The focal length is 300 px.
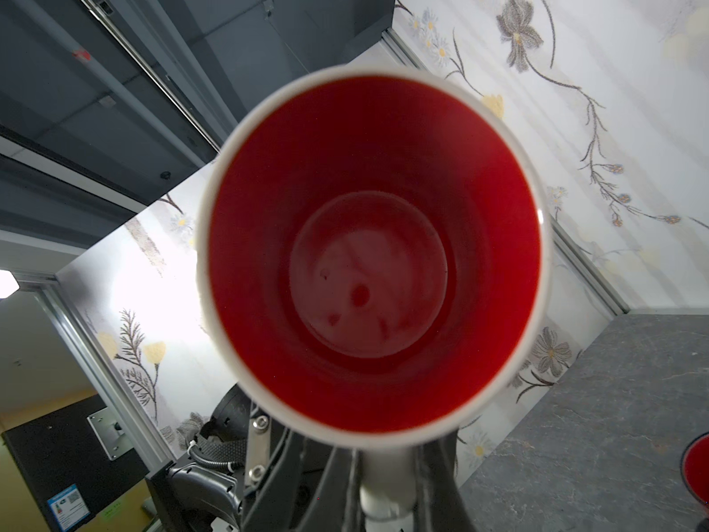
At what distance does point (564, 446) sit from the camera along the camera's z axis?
1.686 ft

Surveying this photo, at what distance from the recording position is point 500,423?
69.7 centimetres

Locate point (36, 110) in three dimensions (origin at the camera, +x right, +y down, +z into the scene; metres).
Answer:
(-2.015, -0.937, 2.142)

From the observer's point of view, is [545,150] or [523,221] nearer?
[523,221]

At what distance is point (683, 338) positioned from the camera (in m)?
0.483

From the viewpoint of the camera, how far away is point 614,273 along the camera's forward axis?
0.668 metres

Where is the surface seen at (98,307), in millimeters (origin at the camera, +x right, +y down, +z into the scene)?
(-585, 87, 771)

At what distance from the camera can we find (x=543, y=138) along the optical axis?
0.618m

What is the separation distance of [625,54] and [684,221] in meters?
0.295

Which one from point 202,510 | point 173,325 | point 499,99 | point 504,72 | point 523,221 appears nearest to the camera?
point 523,221

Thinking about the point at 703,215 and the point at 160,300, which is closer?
the point at 703,215

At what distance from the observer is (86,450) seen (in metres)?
0.754

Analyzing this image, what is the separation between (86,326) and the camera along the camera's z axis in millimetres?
762

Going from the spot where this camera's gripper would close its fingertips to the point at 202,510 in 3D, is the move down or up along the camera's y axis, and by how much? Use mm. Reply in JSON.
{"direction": "down", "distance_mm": 206}

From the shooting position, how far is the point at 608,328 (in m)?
0.665

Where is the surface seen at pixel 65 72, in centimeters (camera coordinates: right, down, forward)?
(-180.7, -115.0, 208.5)

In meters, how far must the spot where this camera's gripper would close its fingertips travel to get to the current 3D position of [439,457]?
0.023

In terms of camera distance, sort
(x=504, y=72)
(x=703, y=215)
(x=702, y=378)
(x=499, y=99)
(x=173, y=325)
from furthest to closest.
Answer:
(x=173, y=325)
(x=499, y=99)
(x=504, y=72)
(x=703, y=215)
(x=702, y=378)

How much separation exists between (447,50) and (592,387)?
77.8 cm

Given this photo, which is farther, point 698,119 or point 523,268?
point 698,119

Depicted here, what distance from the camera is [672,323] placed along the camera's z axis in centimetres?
52.7

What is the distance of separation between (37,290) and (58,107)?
219.4 cm

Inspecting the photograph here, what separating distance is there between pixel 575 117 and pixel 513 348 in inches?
26.36

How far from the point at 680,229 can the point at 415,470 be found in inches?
28.32

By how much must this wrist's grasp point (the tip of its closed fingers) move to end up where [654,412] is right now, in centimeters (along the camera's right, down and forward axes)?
(46.2, 17.0, 33.1)

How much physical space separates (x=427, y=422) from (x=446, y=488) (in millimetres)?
16

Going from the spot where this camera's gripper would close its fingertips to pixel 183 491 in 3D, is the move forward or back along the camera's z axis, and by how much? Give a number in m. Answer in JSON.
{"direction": "forward", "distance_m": 0.283}
